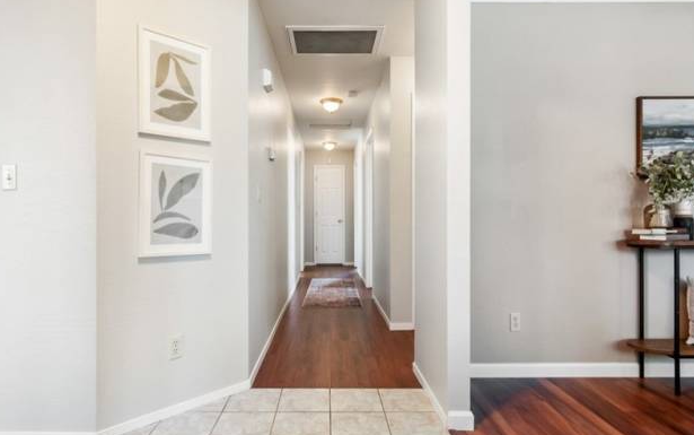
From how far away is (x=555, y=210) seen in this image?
8.70ft

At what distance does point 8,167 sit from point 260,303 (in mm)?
1632

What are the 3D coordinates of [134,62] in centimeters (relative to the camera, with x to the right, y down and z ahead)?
(-105, -76, 187)

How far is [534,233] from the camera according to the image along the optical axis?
2.64 meters

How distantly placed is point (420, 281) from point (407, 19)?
204 centimetres

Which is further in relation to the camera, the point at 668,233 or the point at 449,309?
the point at 668,233

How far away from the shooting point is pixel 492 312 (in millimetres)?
2630

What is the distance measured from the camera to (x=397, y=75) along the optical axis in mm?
3811

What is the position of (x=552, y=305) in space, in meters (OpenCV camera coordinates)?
(1.36, 0.59, 2.65)

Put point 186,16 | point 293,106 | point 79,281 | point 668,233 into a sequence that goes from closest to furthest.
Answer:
point 79,281 → point 186,16 → point 668,233 → point 293,106

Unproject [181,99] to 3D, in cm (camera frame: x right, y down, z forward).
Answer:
(-90, -63, 205)

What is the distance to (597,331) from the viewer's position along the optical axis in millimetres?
2660

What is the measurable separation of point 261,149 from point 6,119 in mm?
1514

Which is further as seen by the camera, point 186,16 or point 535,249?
point 535,249

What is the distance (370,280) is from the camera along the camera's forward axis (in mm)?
5799

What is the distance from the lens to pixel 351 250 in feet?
28.2

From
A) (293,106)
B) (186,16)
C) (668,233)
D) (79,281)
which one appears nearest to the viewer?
(79,281)

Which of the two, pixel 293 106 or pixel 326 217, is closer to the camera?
pixel 293 106

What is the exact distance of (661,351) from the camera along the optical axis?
7.84 feet

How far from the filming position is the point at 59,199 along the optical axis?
1733mm

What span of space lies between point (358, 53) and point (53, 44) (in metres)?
2.56

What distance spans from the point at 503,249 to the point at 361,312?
2135mm

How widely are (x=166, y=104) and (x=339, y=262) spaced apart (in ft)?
22.4
